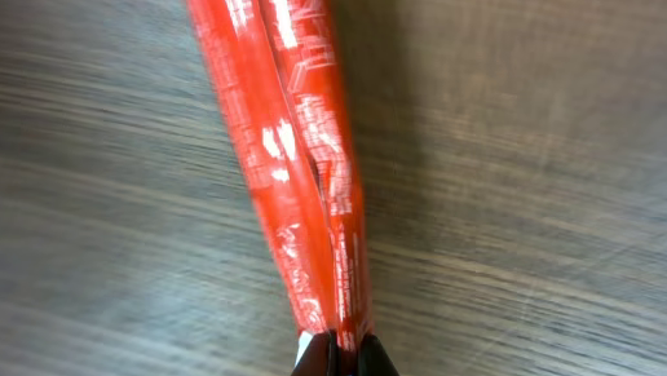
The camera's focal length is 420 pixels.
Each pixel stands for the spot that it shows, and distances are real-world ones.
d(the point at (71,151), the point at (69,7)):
1.5 in
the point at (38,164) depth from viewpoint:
4.8 in
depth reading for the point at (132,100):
4.4 in
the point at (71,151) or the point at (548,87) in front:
The point at (548,87)
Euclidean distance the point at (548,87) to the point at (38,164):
5.3 in
